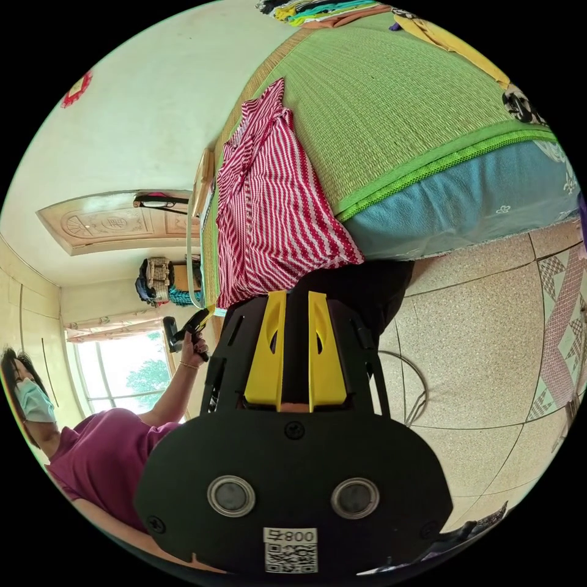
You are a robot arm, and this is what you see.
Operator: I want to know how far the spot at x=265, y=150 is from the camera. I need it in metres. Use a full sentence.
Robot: The camera is separated from the spot at x=265, y=150 by 0.335 m.
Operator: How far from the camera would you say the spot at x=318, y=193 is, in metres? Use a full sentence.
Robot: The camera is separated from the spot at x=318, y=193 by 0.199 m.
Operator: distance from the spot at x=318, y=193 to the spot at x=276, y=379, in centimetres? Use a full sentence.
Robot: As the crow flies, the spot at x=318, y=193 to the spot at x=276, y=379 is 22.1 cm.
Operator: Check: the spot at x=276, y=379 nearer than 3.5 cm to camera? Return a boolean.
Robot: false
